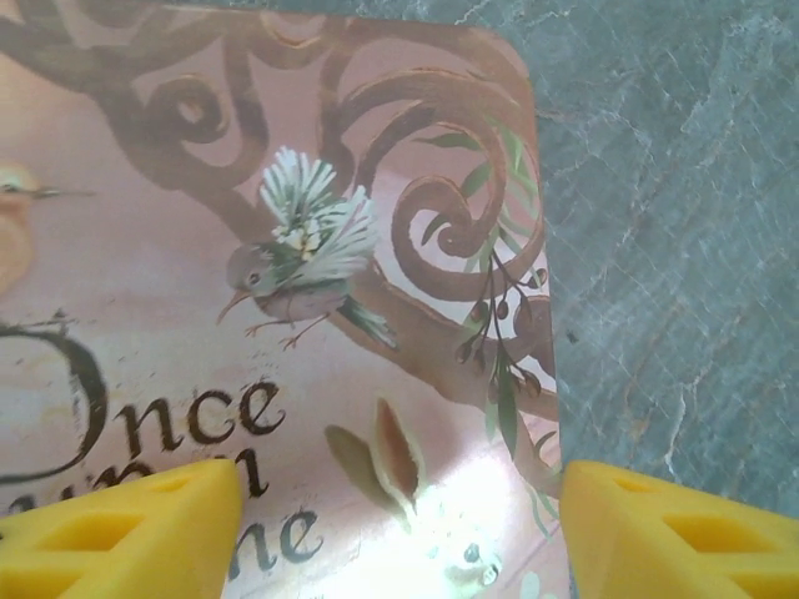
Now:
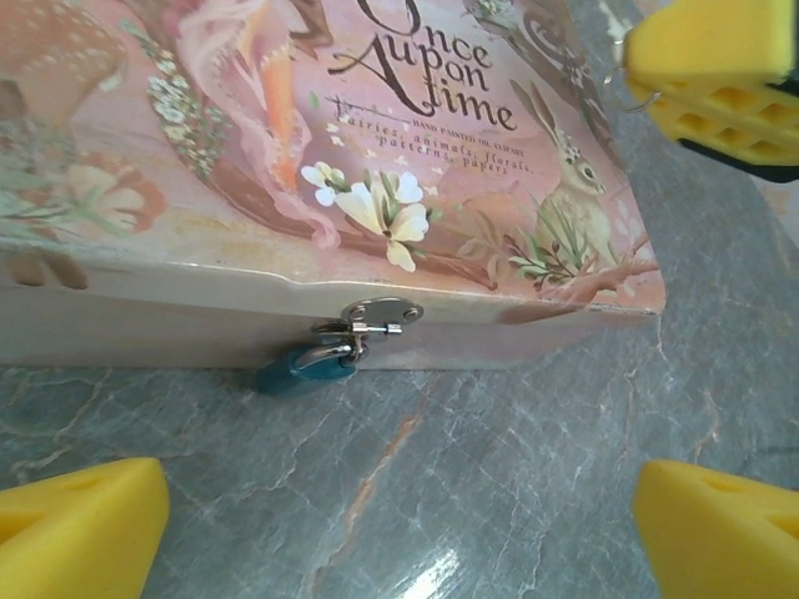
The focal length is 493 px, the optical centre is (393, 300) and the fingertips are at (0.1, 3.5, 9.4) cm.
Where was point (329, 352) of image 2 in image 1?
out of view
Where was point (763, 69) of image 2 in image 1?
out of view
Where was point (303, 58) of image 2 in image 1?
out of view
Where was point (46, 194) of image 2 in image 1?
out of view
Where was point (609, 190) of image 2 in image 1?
[509, 566]
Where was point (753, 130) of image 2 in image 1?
out of view
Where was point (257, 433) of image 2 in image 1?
out of view
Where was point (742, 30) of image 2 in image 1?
out of view
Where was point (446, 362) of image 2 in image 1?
out of view
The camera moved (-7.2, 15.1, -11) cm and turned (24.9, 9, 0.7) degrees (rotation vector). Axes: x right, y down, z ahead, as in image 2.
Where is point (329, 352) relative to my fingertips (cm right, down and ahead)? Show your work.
Same point in image 1: out of view, so can't triangulate
Estimated depth ≈ 14.2 cm
Right of the camera = (x − centre x) × depth ÷ focal length = (329 − 393) × 14.2 ÷ 493 = -1.8 cm
Down from the camera = (y − centre y) × depth ÷ focal length = (352 − 300) × 14.2 ÷ 493 = 1.5 cm
From the fingertips = (right, down, depth) − fingertips = (-1.8, 1.5, 14.2) − (0.1, 3.5, 9.4) = (-1.9, -2.0, 4.8) cm
Would the fingertips close on that exact spot? no
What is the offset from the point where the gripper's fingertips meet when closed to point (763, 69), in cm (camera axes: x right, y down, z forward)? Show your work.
Same point in image 1: out of view, so can't triangulate
Estimated depth ≈ 12.1 cm
Right of the camera ≈ 9.2 cm
Down from the camera ≈ -5.8 cm
From the fingertips = (right, down, depth) − fingertips = (9.2, -5.8, 12.1) − (0.1, 3.5, 9.4) = (9.1, -9.3, 2.7) cm
Would the fingertips close on that exact spot? no
